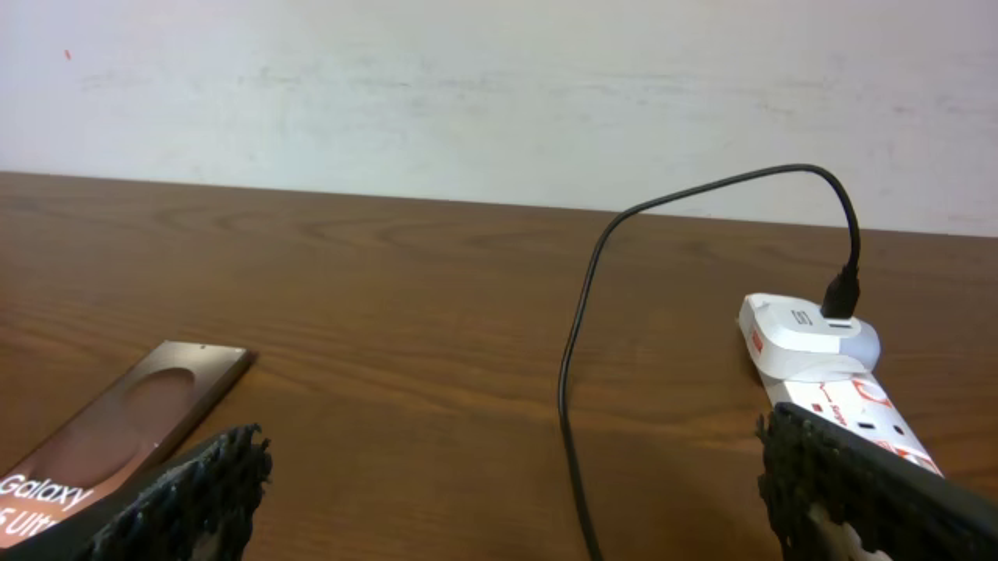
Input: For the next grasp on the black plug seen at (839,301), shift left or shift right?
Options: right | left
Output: right
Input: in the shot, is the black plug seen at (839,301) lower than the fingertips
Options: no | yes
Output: no
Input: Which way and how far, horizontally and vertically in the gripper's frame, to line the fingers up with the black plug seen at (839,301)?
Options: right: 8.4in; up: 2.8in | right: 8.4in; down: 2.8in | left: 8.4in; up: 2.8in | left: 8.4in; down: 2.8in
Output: right: 8.4in; down: 2.8in
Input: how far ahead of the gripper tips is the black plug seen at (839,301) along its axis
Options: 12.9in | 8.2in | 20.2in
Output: 8.2in
